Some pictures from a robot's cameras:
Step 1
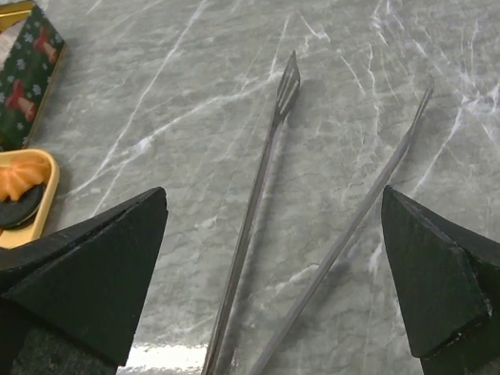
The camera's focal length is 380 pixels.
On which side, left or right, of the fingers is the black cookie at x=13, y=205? Left
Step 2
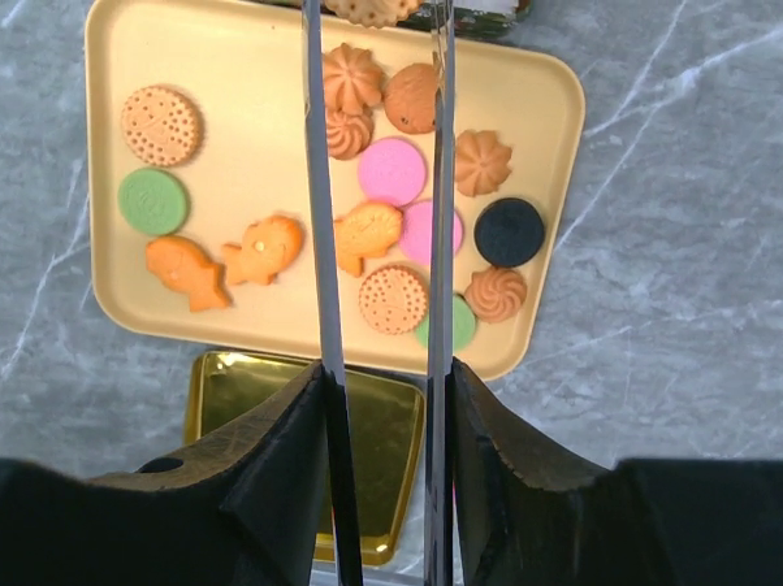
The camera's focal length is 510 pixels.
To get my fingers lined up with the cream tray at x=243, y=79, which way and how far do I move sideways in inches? Left by 3.9 in
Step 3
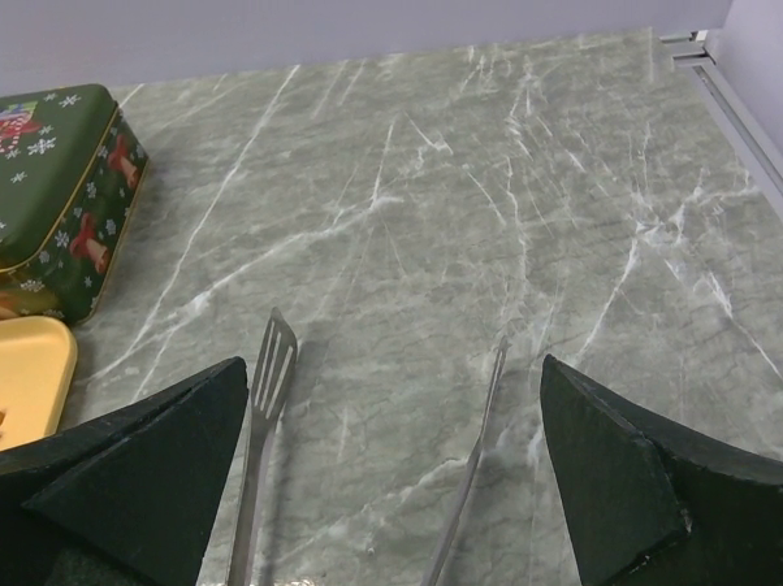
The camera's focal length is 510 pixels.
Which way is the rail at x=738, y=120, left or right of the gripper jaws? Right
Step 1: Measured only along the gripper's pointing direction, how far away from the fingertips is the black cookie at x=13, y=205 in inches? 2.7 in
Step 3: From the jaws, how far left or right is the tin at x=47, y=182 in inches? Left by 8.1 in
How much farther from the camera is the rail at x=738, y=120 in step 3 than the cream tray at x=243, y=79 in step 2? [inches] 2.9 in
